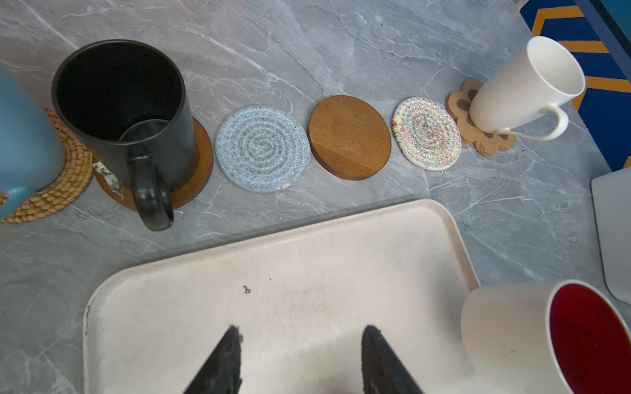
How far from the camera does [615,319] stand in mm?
221

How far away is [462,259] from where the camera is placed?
331mm

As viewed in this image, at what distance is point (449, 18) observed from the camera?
0.49 m

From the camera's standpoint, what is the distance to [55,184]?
23.7cm

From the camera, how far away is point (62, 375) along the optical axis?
0.21 meters

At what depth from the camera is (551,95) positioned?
0.32 m

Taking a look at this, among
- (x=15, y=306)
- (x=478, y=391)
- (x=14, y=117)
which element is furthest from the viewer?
(x=478, y=391)

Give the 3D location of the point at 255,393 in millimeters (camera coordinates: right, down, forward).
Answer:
(-53, 159, 237)

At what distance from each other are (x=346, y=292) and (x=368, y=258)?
0.140ft

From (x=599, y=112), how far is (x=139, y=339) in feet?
2.61

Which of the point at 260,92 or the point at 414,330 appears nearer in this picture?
the point at 414,330

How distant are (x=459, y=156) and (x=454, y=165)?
18mm

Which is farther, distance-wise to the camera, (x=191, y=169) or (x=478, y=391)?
(x=478, y=391)

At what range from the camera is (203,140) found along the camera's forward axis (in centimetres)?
28.2

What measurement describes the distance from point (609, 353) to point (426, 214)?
0.17m

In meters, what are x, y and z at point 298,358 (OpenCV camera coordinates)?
(-0.016, 0.140, 0.255)

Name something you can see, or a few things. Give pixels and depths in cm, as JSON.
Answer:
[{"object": "covered wooden disc", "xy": [198, 173], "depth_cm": 27.0}, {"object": "black mug", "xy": [122, 119], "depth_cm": 24.3}, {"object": "paw coaster", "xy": [486, 146], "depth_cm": 40.4}, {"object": "rattan coaster", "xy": [51, 198], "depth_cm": 23.3}]

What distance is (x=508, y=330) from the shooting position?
215mm
